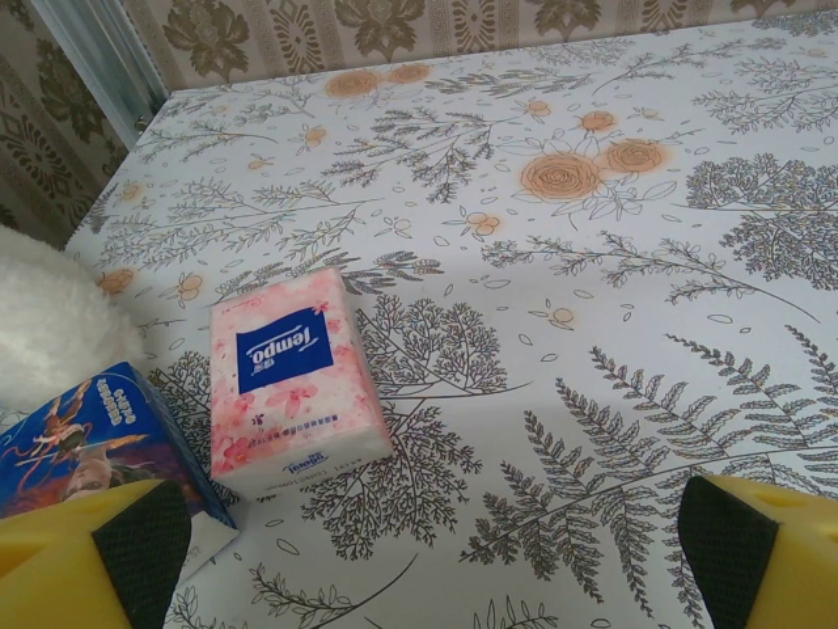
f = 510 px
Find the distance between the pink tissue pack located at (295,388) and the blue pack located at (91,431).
around 2.7 inches
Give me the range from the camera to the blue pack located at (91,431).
around 6.5 inches
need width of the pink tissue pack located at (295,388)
around 2.1 inches
